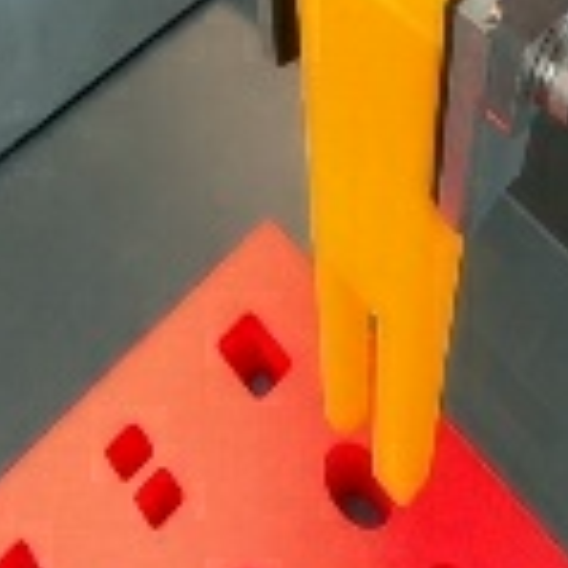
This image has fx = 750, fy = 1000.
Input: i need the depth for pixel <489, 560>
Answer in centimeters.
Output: The depth is 33.2 centimeters.
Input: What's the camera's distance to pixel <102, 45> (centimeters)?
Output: The depth is 55.2 centimeters.
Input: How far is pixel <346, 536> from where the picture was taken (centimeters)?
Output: It's 34.4 centimeters away.
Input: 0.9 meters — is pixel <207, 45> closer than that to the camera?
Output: yes
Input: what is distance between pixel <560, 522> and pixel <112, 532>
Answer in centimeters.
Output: Looks like 22.8 centimeters.
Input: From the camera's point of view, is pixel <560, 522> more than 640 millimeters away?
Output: no
